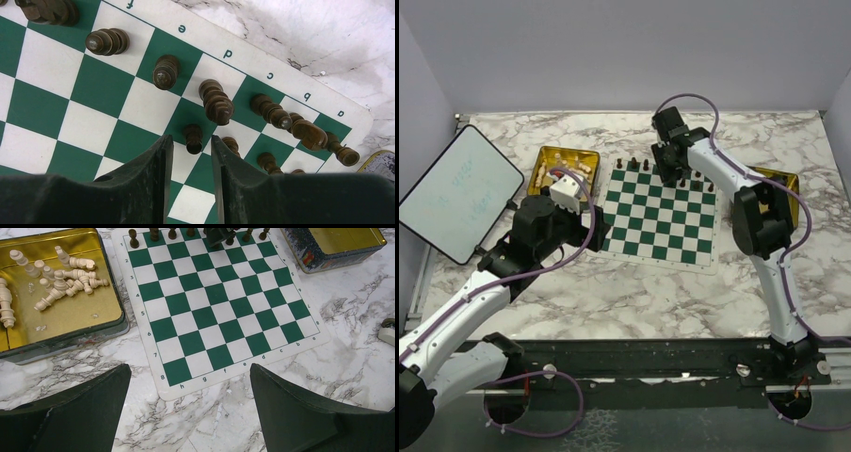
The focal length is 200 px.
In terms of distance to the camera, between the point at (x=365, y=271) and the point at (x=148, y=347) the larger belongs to the point at (x=365, y=271).
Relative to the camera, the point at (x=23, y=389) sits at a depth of 11.0 in.
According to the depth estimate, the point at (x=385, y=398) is 14.3 in from the camera.
